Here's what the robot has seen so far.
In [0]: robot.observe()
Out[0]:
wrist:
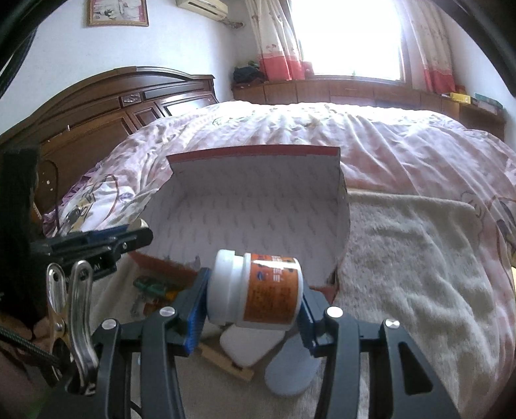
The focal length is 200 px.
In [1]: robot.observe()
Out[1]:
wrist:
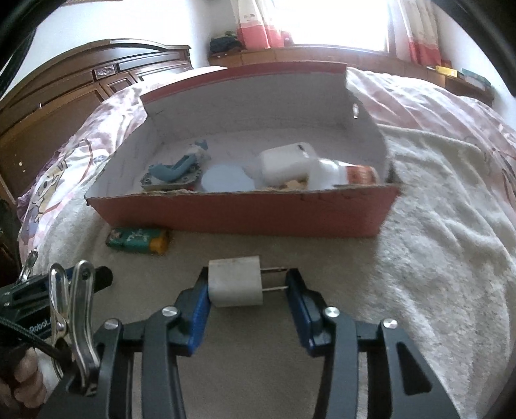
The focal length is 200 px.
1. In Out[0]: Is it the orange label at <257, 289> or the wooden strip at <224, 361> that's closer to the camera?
The orange label
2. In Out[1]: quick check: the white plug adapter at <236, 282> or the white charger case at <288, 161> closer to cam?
The white plug adapter
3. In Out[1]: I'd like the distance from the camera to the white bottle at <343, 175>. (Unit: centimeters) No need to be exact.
11 centimetres
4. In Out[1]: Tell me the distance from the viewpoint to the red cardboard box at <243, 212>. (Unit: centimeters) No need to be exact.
13 centimetres
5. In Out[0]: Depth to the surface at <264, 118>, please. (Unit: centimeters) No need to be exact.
62 centimetres
